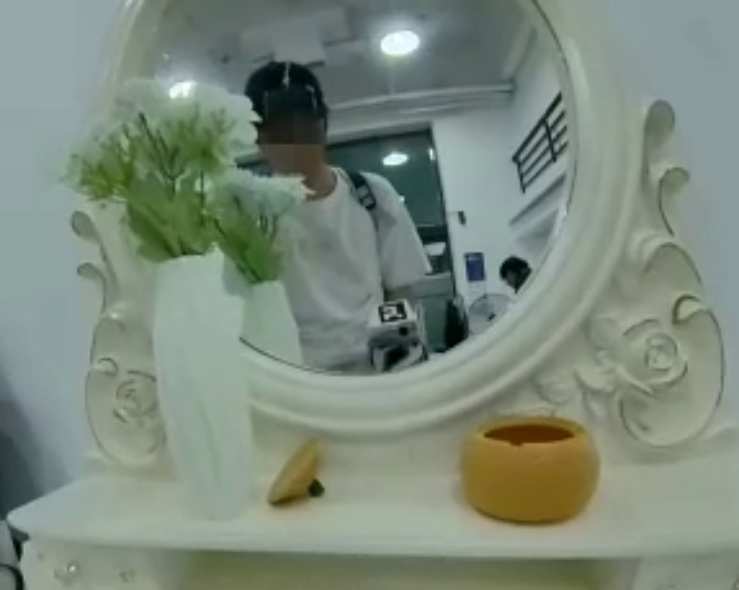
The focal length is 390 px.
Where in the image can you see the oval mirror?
[359,145]

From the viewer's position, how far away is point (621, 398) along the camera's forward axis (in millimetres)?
316

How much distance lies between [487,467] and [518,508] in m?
0.034

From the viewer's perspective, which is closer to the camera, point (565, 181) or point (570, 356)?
point (570, 356)

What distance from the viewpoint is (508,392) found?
12.78 inches

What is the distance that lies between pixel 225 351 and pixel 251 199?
23.5cm

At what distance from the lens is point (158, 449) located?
34.8 centimetres

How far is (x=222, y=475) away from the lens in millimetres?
259

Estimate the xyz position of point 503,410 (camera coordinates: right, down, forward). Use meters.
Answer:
(0.117, 0.093, 0.324)

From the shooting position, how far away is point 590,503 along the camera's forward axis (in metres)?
0.250

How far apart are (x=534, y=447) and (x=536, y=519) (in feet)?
0.162

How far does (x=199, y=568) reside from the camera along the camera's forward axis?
0.281 meters

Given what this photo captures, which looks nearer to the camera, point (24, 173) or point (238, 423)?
point (238, 423)

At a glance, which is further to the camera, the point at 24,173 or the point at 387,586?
the point at 24,173

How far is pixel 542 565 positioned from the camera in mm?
294

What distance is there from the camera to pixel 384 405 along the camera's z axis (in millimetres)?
329

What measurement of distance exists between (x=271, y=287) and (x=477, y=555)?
0.357 metres

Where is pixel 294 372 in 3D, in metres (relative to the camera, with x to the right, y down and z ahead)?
(-0.069, 0.071, 0.354)
